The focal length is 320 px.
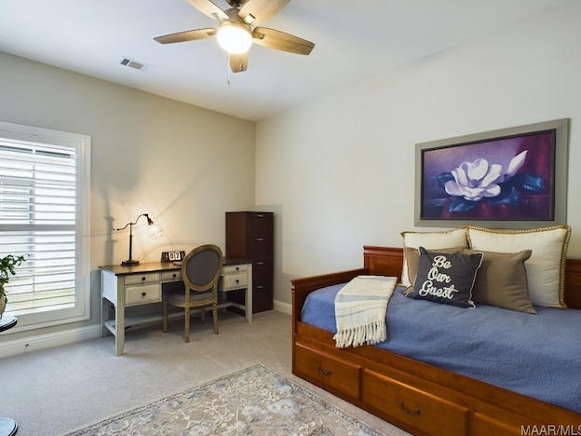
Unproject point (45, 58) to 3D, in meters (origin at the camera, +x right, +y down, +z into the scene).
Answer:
(-2.26, -1.47, 2.95)

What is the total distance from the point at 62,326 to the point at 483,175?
4.08 m

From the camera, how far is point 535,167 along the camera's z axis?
2.31 meters

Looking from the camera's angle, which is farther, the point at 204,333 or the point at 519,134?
the point at 204,333

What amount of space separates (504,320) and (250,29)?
2351mm

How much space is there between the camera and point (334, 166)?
367cm

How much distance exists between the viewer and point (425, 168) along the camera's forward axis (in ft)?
9.54

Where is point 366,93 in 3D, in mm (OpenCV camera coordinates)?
(798, -1306, 3367)

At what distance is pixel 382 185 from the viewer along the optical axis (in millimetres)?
3215

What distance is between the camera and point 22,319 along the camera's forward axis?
290cm

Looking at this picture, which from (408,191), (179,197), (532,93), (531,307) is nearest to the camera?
(531,307)

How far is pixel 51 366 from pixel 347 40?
363 cm

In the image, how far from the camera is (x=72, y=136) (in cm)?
318

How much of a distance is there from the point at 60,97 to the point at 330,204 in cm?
296

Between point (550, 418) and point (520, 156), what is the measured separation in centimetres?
176

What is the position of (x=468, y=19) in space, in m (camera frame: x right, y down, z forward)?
(1.30, -1.45, 2.34)

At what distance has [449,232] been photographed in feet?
8.41

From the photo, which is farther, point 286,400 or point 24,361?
point 24,361

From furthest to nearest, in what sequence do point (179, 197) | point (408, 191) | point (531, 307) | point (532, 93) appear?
point (179, 197), point (408, 191), point (532, 93), point (531, 307)

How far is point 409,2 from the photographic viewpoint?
2.16m

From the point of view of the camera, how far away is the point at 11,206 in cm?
285

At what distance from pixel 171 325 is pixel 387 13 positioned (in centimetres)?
370

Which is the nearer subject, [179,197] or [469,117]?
[469,117]
